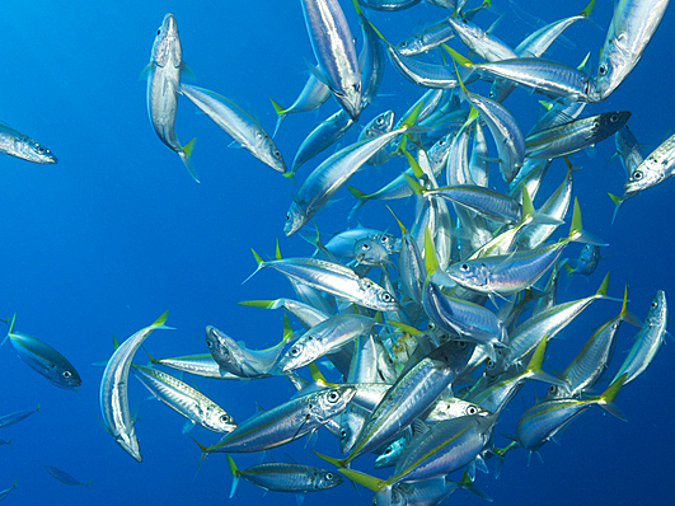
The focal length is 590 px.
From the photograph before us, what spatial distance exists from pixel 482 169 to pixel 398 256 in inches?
22.3

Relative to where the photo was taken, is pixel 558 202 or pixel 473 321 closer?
pixel 473 321

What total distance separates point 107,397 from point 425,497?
1.26 meters

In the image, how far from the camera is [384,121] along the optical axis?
238 centimetres

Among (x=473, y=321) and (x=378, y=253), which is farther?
(x=378, y=253)

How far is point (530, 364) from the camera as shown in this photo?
1.97m

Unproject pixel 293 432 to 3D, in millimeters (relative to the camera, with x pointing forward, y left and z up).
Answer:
(2087, 141, -615)

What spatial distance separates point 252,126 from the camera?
2.38m

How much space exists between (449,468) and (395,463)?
1.29 ft

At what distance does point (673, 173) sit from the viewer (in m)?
2.12

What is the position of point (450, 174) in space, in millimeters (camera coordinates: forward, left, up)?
(2388, -472, 324)

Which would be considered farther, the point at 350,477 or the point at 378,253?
the point at 378,253

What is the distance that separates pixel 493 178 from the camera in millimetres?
3035

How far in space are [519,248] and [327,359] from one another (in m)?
1.11

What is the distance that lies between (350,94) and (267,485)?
1560 millimetres

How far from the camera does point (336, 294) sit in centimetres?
225

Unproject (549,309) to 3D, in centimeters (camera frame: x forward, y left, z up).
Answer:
(204, -76, -20)

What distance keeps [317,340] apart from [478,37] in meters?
1.27

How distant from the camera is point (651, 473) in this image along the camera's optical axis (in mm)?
6911

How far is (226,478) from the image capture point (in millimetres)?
9369

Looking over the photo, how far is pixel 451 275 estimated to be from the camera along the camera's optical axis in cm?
188
